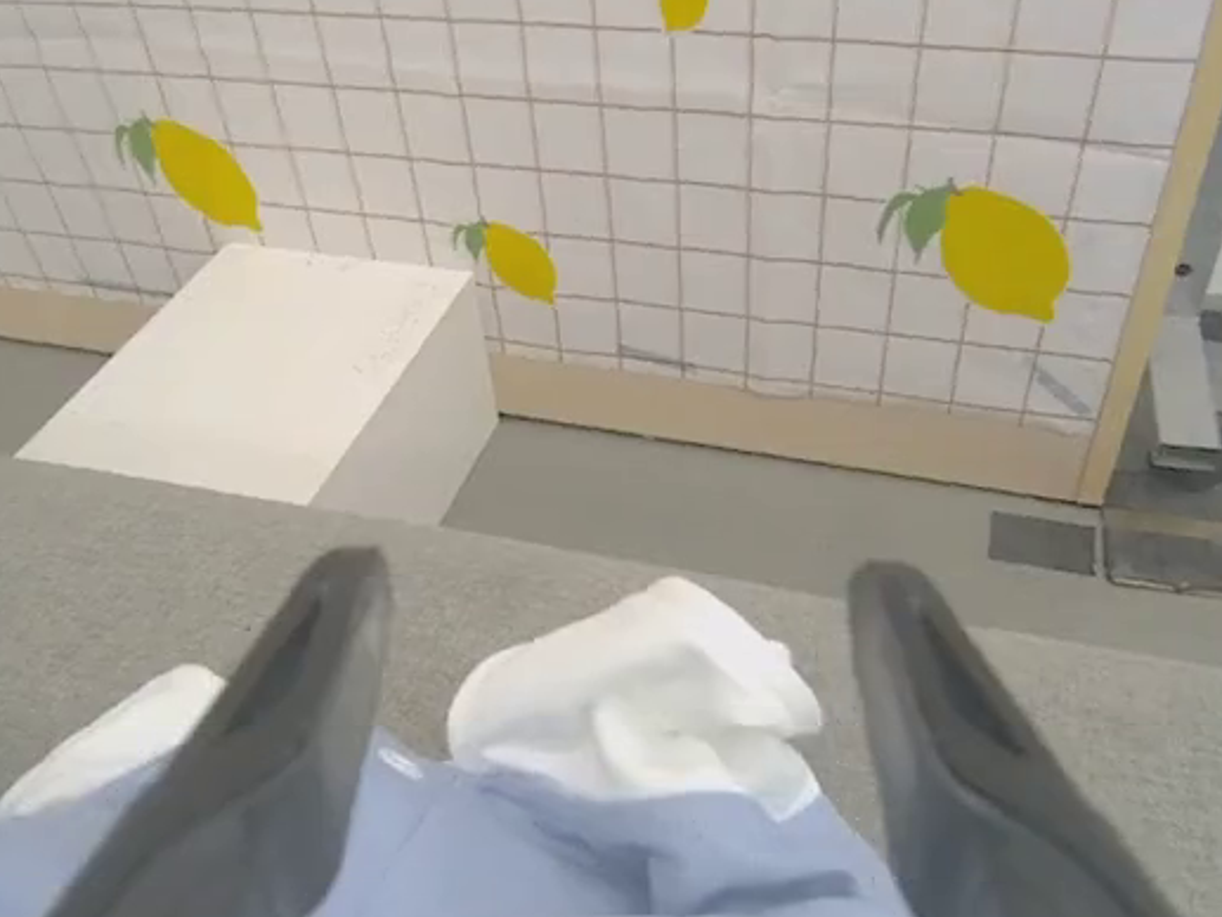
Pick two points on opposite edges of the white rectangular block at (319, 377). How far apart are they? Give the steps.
Physical size ≈ 28.5 cm
Endpoints: (123, 346), (497, 406)
Apparent size = √((497 - 123)² + (406 - 346)²) = 379 px
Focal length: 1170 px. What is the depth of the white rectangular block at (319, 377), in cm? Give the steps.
Distance from the camera = focal length × physical size / apparent size = 1170 × 28.5 / 379 = 88.0 cm
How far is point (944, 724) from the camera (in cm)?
8.9
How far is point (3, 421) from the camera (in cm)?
103.0
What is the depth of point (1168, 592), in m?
0.789
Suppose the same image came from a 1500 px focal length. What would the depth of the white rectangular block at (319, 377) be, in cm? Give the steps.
Distance from the camera = focal length × physical size / apparent size = 1500 × 28.5 / 379 = 112.8 cm
